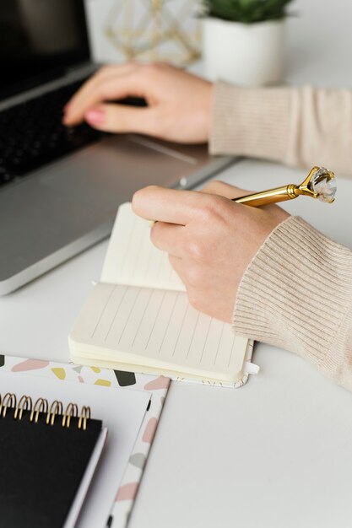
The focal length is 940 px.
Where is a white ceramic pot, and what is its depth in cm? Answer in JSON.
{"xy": [243, 51], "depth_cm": 94.3}
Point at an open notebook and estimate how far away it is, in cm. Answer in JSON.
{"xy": [152, 316], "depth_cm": 64.7}
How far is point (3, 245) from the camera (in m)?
0.703
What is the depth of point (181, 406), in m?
0.594
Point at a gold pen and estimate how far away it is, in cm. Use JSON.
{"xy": [291, 191], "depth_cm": 62.5}
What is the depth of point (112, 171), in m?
0.817
